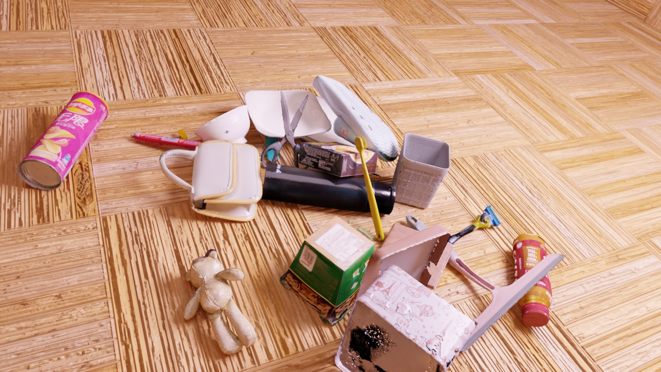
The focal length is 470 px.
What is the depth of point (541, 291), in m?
0.788
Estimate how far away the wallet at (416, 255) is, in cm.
81.2
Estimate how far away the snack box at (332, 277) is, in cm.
73.0
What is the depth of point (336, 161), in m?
0.884
